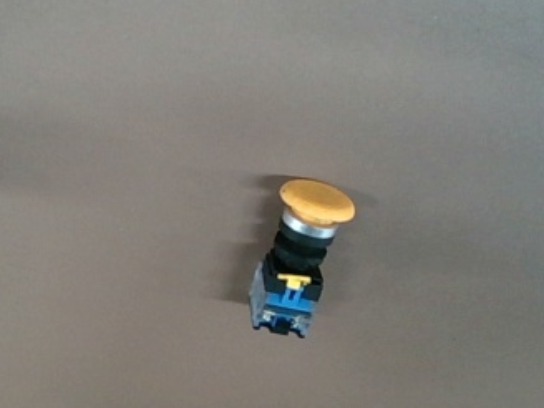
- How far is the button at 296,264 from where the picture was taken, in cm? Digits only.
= 33.4
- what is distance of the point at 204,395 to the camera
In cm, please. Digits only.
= 40.5
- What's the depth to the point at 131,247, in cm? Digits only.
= 35.5
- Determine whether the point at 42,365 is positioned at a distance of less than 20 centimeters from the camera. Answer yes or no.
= No
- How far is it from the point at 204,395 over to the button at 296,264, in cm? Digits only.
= 12.9
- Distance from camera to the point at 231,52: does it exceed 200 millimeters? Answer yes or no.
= Yes
